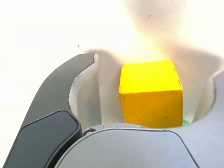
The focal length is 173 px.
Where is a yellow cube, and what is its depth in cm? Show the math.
Location: (151, 93)
Opposite edges: (120, 98), (182, 92)
Size in pixels = √((182 - 120)² + (98 - 92)²) = 62 px
True size ≈ 3.9 cm
Distance = focal length · true size / size in pixels = 173 · 3.9 / 62 = 10.9 cm
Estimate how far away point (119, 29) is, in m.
0.133
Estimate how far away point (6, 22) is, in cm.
14.9
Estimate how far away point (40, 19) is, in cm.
14.2
